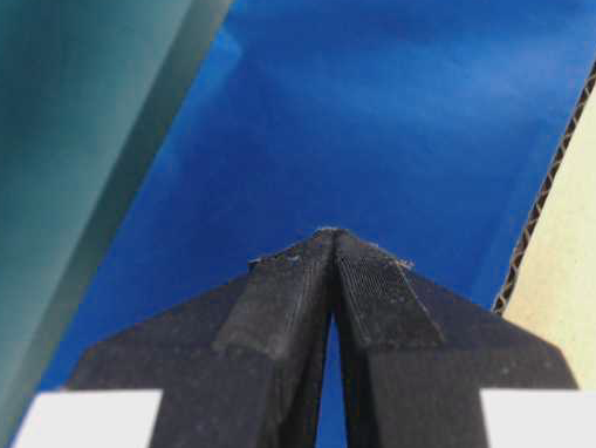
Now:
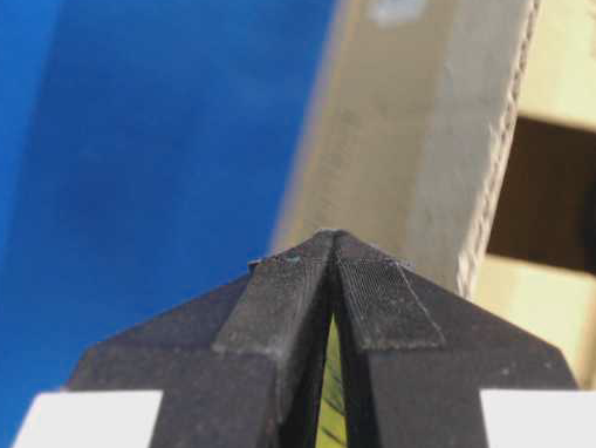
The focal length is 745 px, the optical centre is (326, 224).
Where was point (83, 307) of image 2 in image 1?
out of view
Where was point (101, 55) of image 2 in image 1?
[383, 183]
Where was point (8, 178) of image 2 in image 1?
hidden
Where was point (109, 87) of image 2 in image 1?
[387, 218]
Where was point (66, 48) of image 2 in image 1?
[347, 169]
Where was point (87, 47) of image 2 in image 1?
[369, 171]
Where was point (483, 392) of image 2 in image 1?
on the gripper
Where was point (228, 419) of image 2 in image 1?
on the gripper
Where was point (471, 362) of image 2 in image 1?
on the gripper
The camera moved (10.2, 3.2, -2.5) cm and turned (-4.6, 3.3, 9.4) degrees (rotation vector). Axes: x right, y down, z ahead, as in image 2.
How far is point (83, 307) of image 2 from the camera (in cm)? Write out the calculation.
Same point in image 1: out of view, so can't triangulate
Depth by eye ≈ 33.2 cm
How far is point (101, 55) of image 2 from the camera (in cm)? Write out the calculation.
Same point in image 1: (383, 183)
Lens distortion: small
With the camera's turn undone = (383, 183) rotated by (4.6, -3.3, -9.4) degrees = (328, 118)
Disparity in x = 328 - 101 = 227 px
Pixels from centre = 328 - 326 = 2 px
Depth = (focal length × move right - pixels from centre × move ahead) / disparity = (745 × 10.2 - 2 × (-2.5)) / 227 = (7599 - (-5)) / 227 = 7604 / 227 = 33.5 cm
